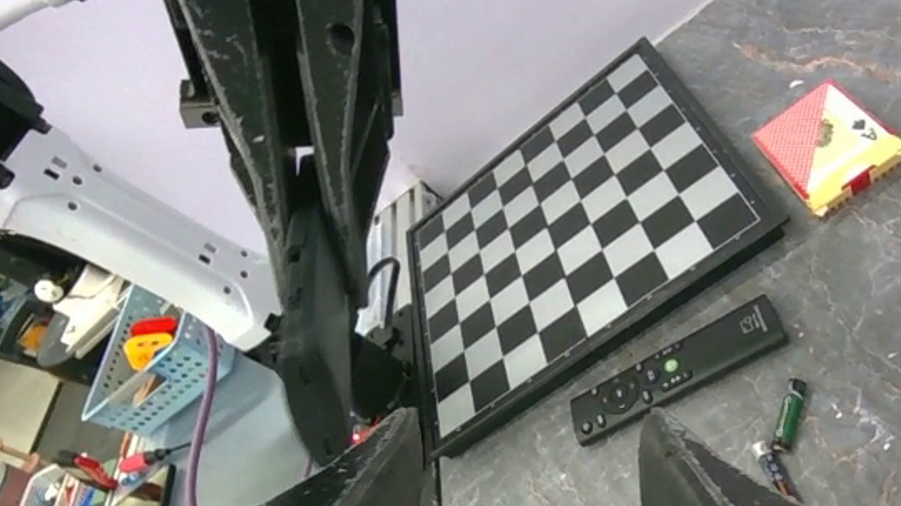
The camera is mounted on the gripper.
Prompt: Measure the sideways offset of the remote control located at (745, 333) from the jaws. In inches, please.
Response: It's 5.1 inches to the right.

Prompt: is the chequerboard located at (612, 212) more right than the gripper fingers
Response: yes

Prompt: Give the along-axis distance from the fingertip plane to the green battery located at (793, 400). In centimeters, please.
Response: 14.8 centimeters along the approach axis.

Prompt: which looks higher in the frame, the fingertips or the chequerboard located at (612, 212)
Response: In the frame, the chequerboard located at (612, 212) appears higher than the fingertips.

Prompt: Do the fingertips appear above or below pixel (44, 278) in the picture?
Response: The fingertips appear below pixel (44, 278) in the picture.

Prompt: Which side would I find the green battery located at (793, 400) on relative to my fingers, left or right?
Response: Right for the green battery located at (793, 400).

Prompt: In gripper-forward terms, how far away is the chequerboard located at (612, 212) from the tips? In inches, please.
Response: Estimated 14.1 inches.

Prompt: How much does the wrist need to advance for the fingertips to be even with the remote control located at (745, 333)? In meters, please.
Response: Something like 0.201 meters.

